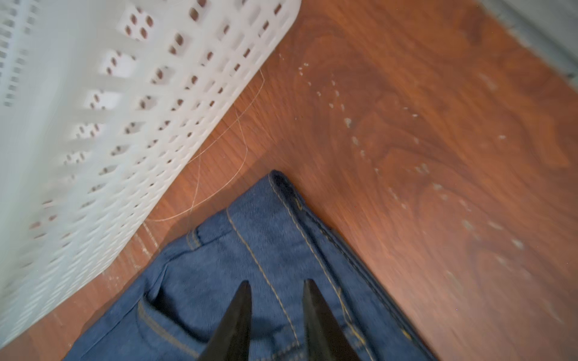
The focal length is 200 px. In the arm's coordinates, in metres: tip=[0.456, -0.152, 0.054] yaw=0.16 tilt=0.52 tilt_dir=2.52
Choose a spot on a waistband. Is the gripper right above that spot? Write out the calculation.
Waistband: at (281, 219)
Where the gripper would land: (300, 255)
Gap right in the image ≈ -0.013 m
Gap up in the image ≈ 0.021 m
Image right, in the arm's axes = (cos(yaw), sin(yaw)) = (cos(0.16), sin(0.16)) = (0.987, 0.159)
Image up, in the arm's axes = (-sin(yaw), cos(yaw)) = (-0.159, 0.987)
Move = gap right × image right + gap up × image up = -0.013 × (0.987, 0.159) + 0.021 × (-0.159, 0.987) = (-0.016, 0.019) m
New position = tip + move = (0.456, -0.152) + (-0.016, 0.019) = (0.440, -0.133) m
Distance to move = √((-0.016)² + 0.019²) = 0.025 m
Lined up (within 0.02 m)? 0.025 ≥ 0.02, so no
